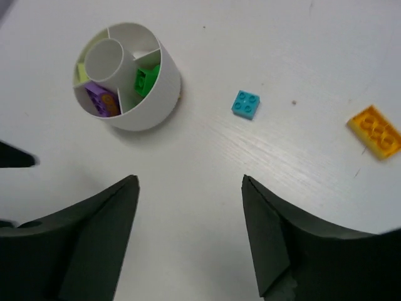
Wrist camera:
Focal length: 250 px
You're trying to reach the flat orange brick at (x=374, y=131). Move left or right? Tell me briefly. right
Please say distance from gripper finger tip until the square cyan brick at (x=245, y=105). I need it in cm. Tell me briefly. approx 23.9 cm
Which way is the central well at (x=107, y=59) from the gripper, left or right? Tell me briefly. Left.
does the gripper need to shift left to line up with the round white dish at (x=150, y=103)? Yep.
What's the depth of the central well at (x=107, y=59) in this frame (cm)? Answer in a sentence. The depth is 35.3 cm.
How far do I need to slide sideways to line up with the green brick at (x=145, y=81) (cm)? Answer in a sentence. I'd say 6.8 cm to the left.
